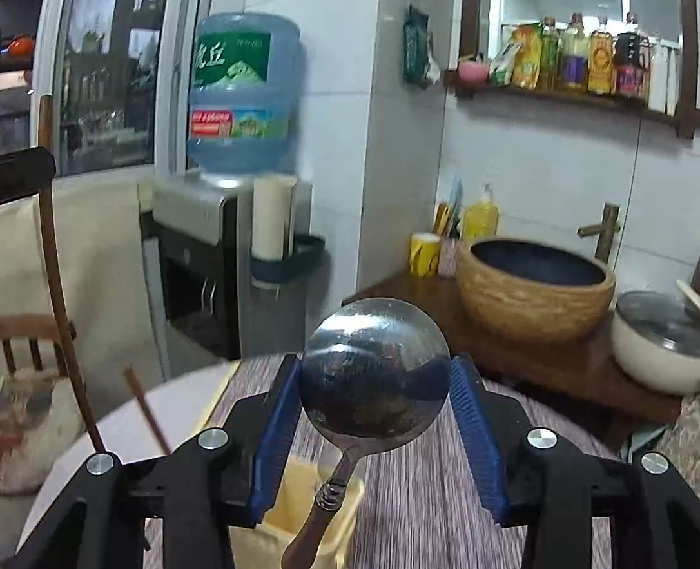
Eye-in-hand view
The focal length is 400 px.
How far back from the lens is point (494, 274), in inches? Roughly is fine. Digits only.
29
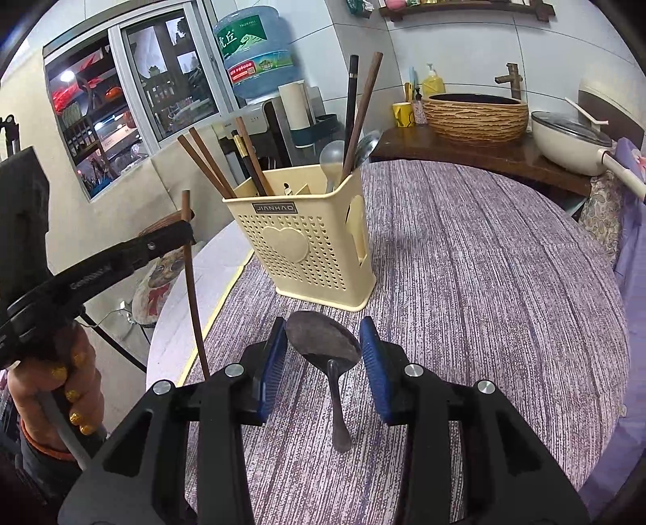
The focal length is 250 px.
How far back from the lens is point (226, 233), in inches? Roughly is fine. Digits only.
21
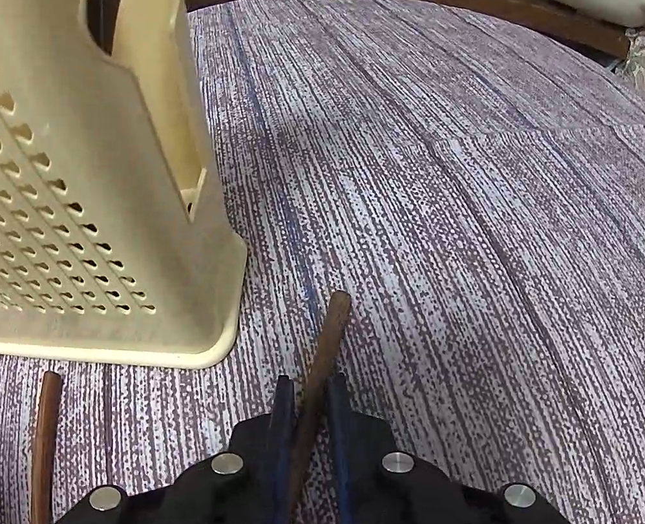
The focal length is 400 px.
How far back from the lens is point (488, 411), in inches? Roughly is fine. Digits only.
5
